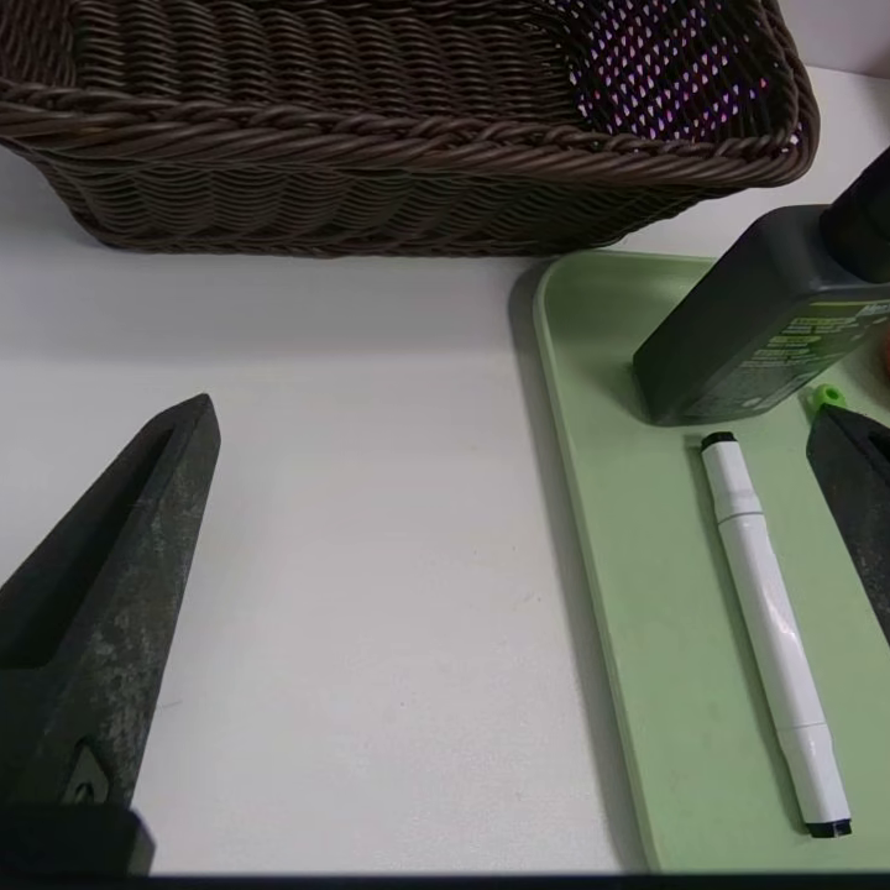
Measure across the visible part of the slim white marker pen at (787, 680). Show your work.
Real size: about 15.1 cm
Edge pixels: (712, 435), (834, 835)
Size in pixels = sqrt((834 - 712)^2 + (835 - 435)^2) = 418 px
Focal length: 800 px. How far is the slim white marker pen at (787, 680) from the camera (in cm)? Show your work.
Distance from the camera = focal length * real size / size in pixels = 800 * 15.1 / 418 = 28.9 cm
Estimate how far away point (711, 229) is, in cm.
40.4
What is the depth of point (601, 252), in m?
0.354
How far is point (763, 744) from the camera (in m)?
0.290
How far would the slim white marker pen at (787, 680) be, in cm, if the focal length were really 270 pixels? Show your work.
Distance from the camera = focal length * real size / size in pixels = 270 * 15.1 / 418 = 9.8 cm
